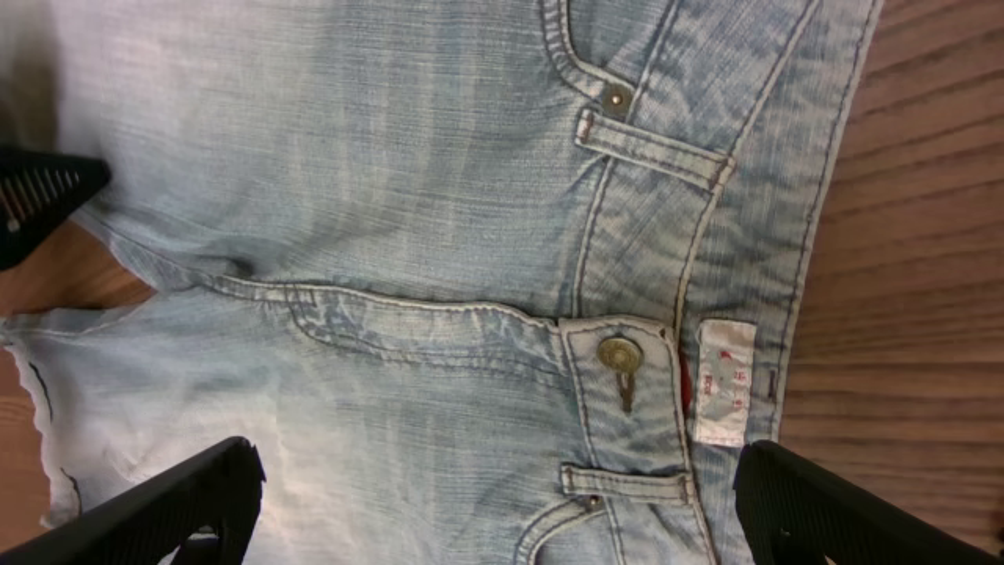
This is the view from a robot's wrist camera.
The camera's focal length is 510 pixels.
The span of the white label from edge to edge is 2 centimetres.
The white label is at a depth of 19 centimetres.
